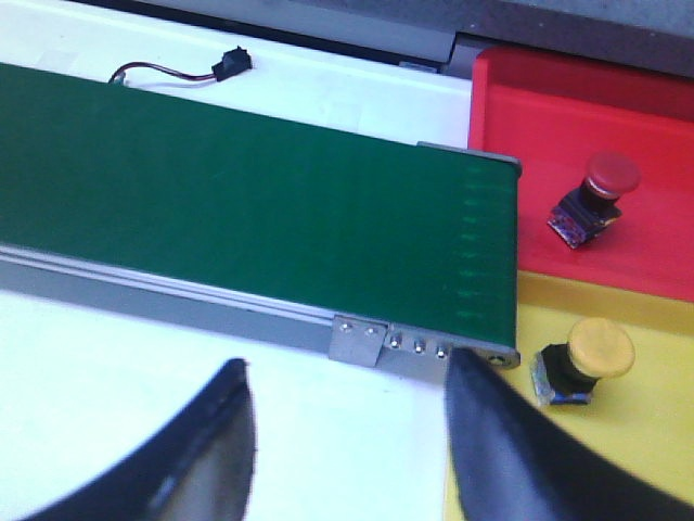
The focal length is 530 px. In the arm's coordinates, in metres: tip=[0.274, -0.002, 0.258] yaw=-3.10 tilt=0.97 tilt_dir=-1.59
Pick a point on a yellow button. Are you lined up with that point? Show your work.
Yellow button: pixel (601, 350)
Going straight down, the gripper lands: below the image
Offset right in the image: about 0.160 m
Offset up in the image: about 0.089 m
Image right, in the arm's axes = (cos(yaw), sin(yaw)) = (cos(-3.10), sin(-3.10)) = (-0.999, -0.042)
Image up, in the arm's axes = (-sin(yaw), cos(yaw)) = (0.042, -0.999)
Move = offset right * image right + offset up * image up = 0.160 * (-0.999, -0.042) + 0.089 * (0.042, -0.999) = (-0.156, -0.096) m
Target = tip + move = (0.274, -0.002) + (-0.156, -0.096) = (0.118, -0.098) m
Distance to move = sqrt((-0.156)^2 + (-0.096)^2) = 0.183 m
Lined up (within 0.02 m)? 0.183 >= 0.02, so no
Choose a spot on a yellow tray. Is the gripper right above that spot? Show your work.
Yellow tray: pixel (637, 422)
Going straight down, the gripper lands: below the image
Offset right in the image: about 0.214 m
Offset up in the image: about 0.071 m
Image right, in the arm's axes = (cos(yaw), sin(yaw)) = (cos(-3.10), sin(-3.10)) = (-0.999, -0.042)
Image up, in the arm's axes = (-sin(yaw), cos(yaw)) = (0.042, -0.999)
Move = offset right * image right + offset up * image up = 0.214 * (-0.999, -0.042) + 0.071 * (0.042, -0.999) = (-0.211, -0.080) m
Target = tip + move = (0.274, -0.002) + (-0.211, -0.080) = (0.063, -0.082) m
Distance to move = sqrt((-0.211)^2 + (-0.080)^2) = 0.226 m
Lined up (within 0.02 m)? 0.226 >= 0.02, so no
